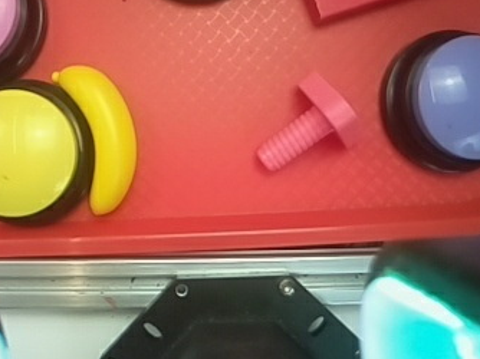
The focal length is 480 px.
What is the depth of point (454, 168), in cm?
28.1
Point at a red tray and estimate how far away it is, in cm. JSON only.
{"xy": [209, 76], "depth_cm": 29.1}
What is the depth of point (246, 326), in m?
0.250
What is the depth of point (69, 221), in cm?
28.5
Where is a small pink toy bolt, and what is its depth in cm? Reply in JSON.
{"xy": [331, 114], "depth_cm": 25.3}
